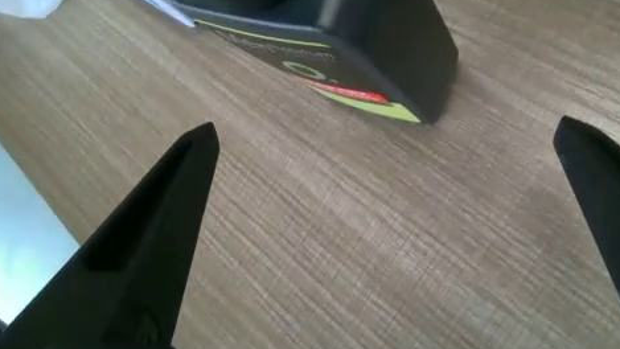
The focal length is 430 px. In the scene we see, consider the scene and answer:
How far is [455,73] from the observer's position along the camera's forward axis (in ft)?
0.64

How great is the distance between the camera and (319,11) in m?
0.11

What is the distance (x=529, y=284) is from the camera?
0.550 ft

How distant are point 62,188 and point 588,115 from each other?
0.32m

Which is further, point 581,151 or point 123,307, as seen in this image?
point 581,151

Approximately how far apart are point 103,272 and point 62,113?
0.29 meters

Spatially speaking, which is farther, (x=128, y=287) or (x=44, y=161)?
(x=44, y=161)

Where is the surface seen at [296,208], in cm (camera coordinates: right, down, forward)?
(-0.6, 1.7, 22.2)

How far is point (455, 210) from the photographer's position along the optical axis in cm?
18.6

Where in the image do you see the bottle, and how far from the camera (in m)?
[327,19], 0.109 m

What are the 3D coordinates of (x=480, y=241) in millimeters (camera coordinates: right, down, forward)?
(73, 28, 179)

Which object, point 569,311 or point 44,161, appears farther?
point 44,161

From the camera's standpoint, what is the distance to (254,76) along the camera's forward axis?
24.6 centimetres

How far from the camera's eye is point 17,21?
365 mm

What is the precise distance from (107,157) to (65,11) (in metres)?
0.13

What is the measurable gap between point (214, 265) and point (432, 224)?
0.12 metres

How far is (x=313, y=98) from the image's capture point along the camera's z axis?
0.745 feet

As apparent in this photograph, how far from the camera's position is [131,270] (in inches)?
3.03
